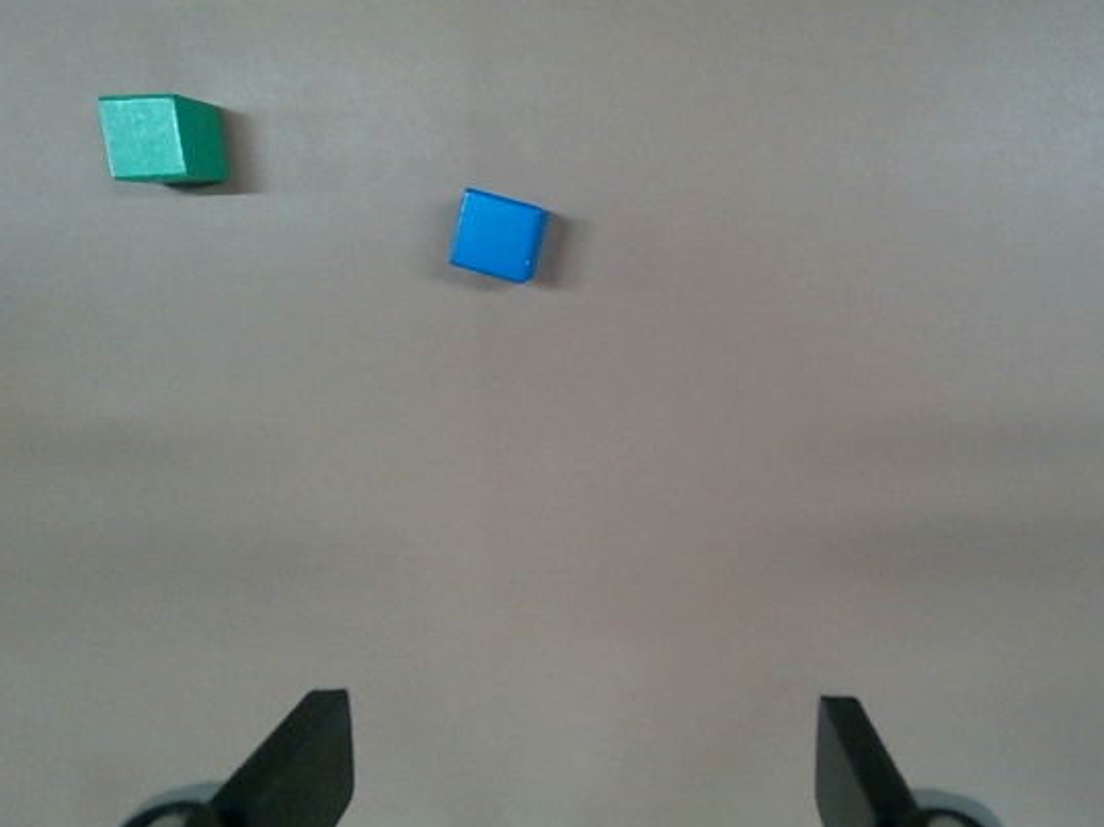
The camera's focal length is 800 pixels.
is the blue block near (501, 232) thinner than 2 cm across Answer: no
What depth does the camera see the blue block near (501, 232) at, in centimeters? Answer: 50.4
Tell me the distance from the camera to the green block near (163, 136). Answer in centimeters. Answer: 49.4
